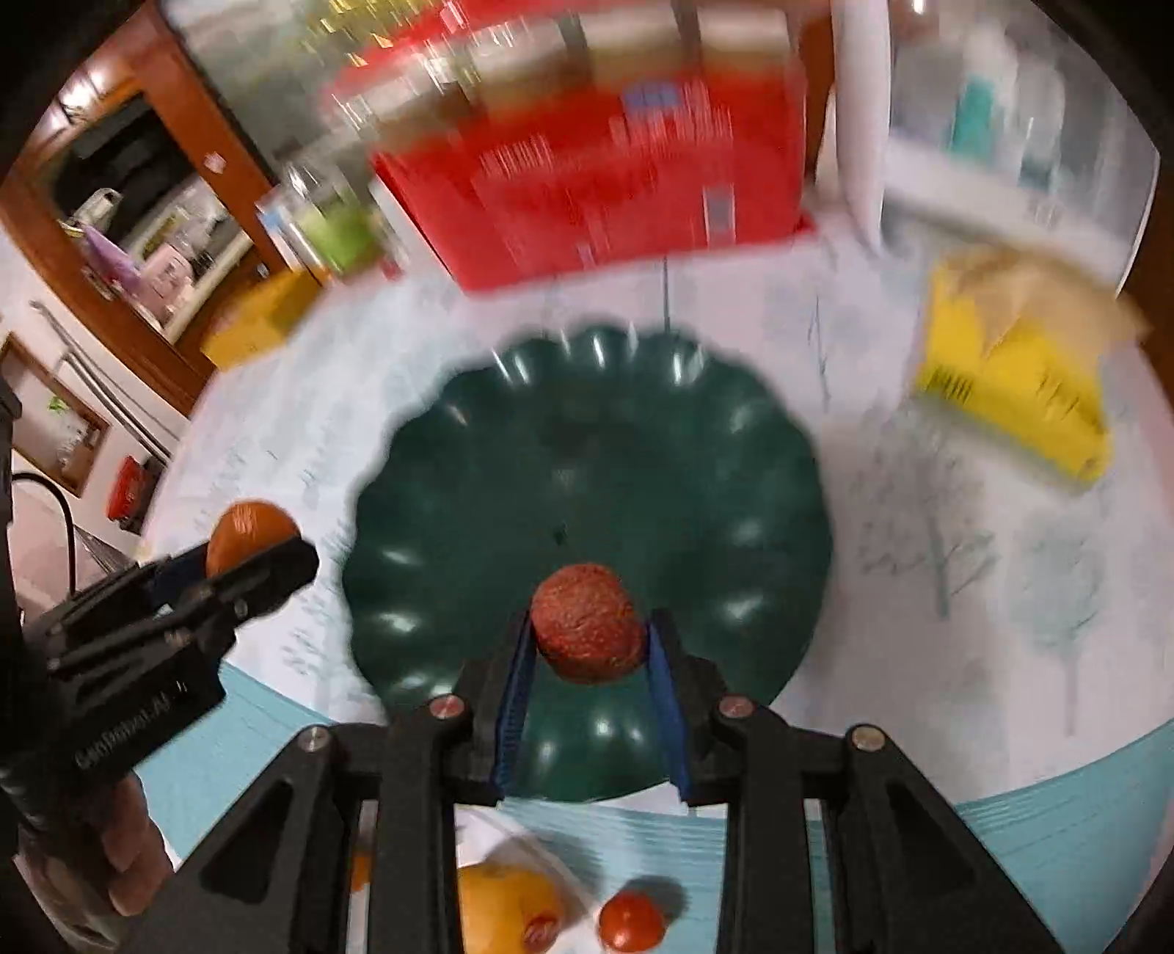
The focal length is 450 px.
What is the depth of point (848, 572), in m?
0.177
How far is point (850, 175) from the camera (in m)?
0.230
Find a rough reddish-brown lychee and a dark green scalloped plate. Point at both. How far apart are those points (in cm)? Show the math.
Rough reddish-brown lychee: pixel (586, 622), depth: about 10.3 cm
Dark green scalloped plate: pixel (587, 470), depth: about 22.5 cm
Difference in the image plane: about 4.5 cm
Depth difference = 22.5 - 10.3 = 12.2 cm
Total distance = sqrt(difference in the image plane^2 + depth difference^2) = sqrt(4.5^2 + 12.2^2) = 13.0 cm
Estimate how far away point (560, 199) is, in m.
0.241
